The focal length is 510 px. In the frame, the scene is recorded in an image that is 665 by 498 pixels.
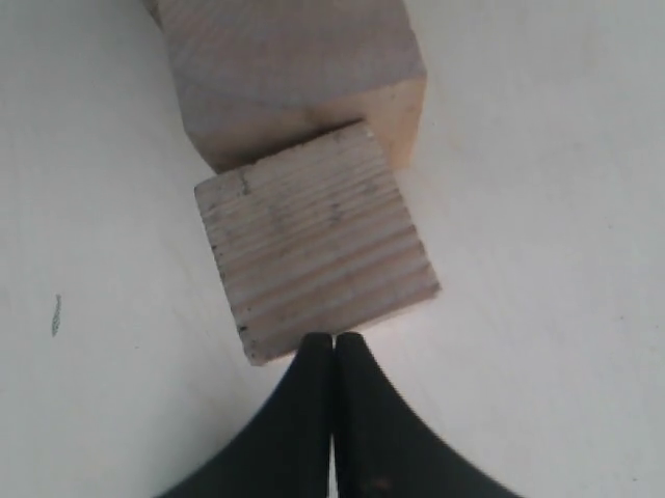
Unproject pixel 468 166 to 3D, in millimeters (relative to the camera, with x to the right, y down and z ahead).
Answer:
(47, -21, 175)

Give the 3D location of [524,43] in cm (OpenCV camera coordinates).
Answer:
(6.9, -6.6, 18.3)

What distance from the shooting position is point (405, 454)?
7.1cm

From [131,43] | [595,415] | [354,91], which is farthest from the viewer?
[131,43]

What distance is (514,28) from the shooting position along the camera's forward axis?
185 mm

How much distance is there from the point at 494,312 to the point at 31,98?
0.19 m

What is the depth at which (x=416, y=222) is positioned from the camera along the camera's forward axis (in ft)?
0.57

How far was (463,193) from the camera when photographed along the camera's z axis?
0.17m

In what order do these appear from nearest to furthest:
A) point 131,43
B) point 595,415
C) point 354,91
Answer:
point 354,91, point 595,415, point 131,43

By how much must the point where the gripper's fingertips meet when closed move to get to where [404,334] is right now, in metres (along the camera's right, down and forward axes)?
(0.024, 0.002, 0.046)

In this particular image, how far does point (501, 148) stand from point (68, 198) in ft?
0.51

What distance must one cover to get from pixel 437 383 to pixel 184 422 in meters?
0.08

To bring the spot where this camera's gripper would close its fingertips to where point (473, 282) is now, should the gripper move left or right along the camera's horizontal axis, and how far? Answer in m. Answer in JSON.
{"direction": "right", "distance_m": 0.047}

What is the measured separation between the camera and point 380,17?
0.12m

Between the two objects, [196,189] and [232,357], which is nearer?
[196,189]

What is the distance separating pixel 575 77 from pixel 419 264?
0.352ft

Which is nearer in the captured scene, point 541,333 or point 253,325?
point 253,325

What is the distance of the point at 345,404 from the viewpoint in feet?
0.29

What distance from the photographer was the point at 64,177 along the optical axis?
19.0 cm

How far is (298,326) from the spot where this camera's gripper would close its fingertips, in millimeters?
12

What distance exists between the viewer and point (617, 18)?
182mm

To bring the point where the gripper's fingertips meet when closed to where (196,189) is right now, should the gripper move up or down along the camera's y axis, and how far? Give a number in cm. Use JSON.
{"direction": "up", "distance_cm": 4.2}

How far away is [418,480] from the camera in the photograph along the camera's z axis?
6.4 centimetres

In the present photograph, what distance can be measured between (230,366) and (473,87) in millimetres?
127

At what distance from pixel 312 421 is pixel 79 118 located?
16.3 cm

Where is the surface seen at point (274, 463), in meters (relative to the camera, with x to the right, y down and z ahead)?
(-0.007, 0.031, 0.068)

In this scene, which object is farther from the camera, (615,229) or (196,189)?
(615,229)
